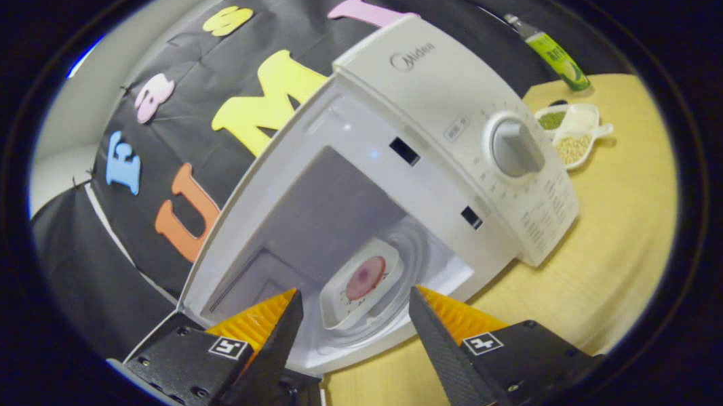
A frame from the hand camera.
If I'm looking through this camera, how far away is point x=363, y=133? (Unit: meters) 0.126
The white microwave at x=452, y=106 is how far from the camera? (Unit: meters) 0.104
I'd like the distance from the camera to point x=515, y=242. (Unit: meters) 0.147
Which is farther from the spot the photo was taken from, point x=348, y=148 or point x=197, y=249? point x=197, y=249
Give me the range from the camera to point x=453, y=102. (Unit: meters) 0.103
Straight-line distance, point x=453, y=102 to the white microwave at x=452, y=106? (Unit: meters) 0.003
Which is more close to camera, point x=190, y=228 or point x=529, y=253? point x=529, y=253
How far is point x=197, y=249 located from point x=348, y=148? (Unit: meters) 0.636
